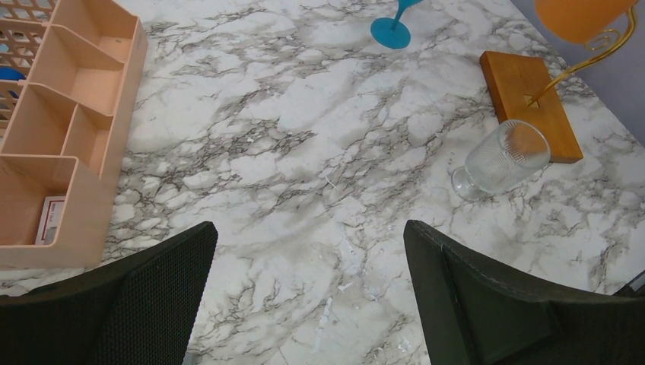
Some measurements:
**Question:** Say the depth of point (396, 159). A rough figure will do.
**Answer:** 47 cm.

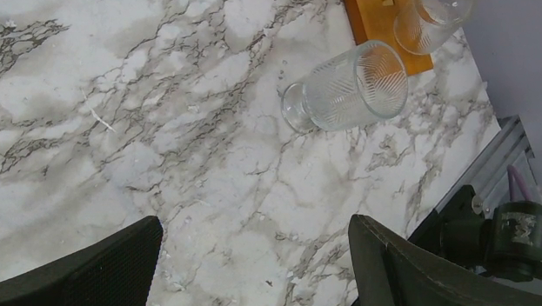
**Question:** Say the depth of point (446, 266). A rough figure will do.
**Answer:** 9 cm.

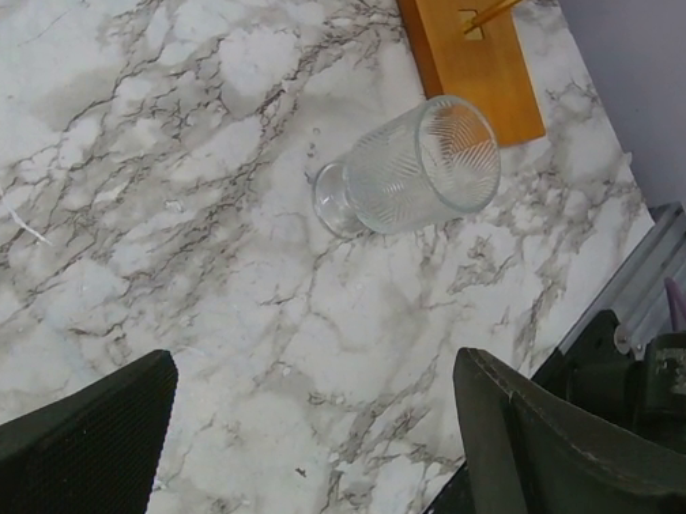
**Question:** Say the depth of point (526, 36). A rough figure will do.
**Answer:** 59 cm.

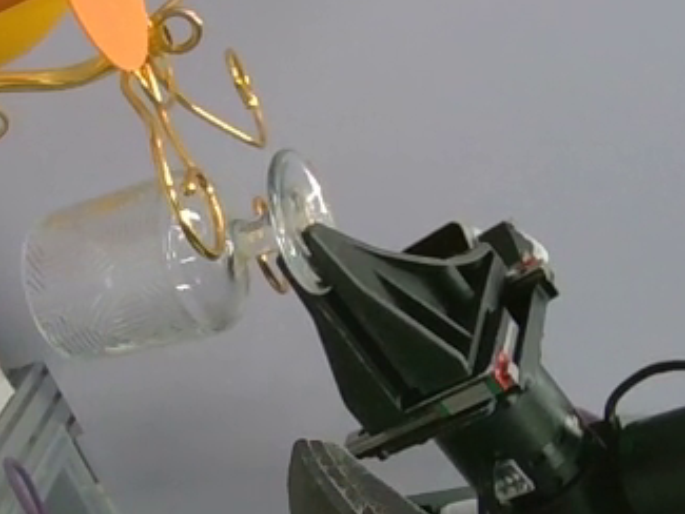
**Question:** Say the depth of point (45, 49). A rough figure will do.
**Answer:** 71 cm.

